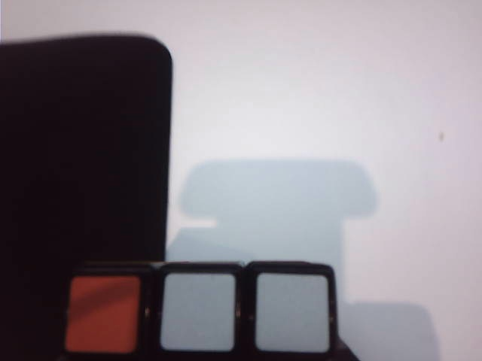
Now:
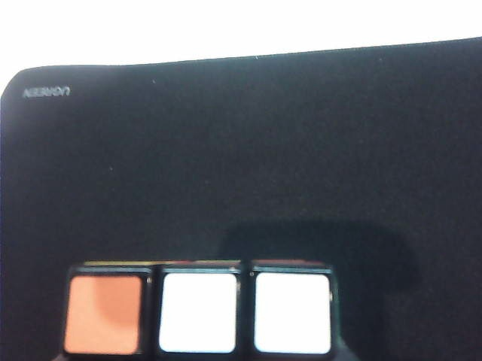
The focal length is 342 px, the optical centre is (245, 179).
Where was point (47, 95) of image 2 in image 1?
out of view
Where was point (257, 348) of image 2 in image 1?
moved
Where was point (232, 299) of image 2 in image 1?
moved
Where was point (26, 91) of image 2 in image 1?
out of view
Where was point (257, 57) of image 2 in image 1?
out of view
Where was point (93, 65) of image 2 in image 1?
out of view
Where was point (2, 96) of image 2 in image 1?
out of view
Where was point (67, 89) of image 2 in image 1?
out of view
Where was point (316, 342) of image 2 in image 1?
moved
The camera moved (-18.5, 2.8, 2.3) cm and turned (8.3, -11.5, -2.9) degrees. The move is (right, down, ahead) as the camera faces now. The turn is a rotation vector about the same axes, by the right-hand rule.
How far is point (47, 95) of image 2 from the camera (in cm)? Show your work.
In image 1: out of view, so can't triangulate
Estimated depth ≈ 23.1 cm
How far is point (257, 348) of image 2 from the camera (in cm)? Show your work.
In image 1: it moved, so can't triangulate
Estimated depth ≈ 8.3 cm
